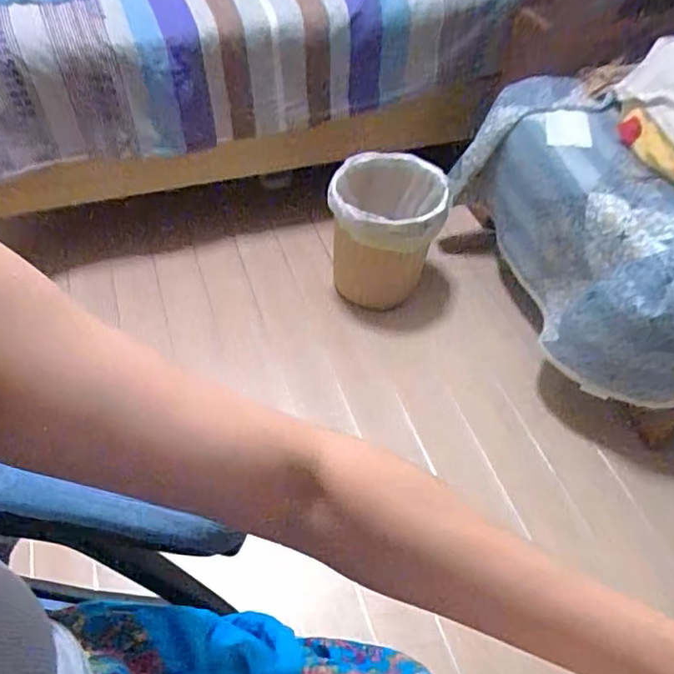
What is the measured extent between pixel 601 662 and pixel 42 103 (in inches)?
58.77

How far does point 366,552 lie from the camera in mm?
304

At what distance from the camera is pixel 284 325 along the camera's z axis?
5.377ft

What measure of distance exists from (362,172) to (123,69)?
1.933 ft

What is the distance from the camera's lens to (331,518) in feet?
0.977

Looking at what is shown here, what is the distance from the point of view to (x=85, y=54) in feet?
4.411

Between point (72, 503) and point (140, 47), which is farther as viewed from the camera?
point (140, 47)

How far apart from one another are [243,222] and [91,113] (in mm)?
568

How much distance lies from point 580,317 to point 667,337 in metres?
0.150

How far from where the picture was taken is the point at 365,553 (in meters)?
0.305

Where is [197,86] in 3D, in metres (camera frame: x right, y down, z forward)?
(-0.355, -0.599, 1.525)

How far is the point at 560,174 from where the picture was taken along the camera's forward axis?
1.418 metres

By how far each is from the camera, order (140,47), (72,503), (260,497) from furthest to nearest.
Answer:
(140,47) > (72,503) > (260,497)

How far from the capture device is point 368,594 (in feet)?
3.320

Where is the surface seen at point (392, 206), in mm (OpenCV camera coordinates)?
(122, -308, 1567)

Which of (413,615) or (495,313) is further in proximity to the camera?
(495,313)

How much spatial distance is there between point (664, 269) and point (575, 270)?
0.779 feet

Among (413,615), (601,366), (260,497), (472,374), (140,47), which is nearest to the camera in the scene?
(260,497)

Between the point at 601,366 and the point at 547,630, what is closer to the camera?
the point at 547,630

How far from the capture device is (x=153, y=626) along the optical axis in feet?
1.439

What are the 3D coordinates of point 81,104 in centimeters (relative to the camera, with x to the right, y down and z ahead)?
(-59.5, -52.2, 138.6)

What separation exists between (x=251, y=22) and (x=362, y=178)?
0.465 m

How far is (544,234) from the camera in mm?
1443
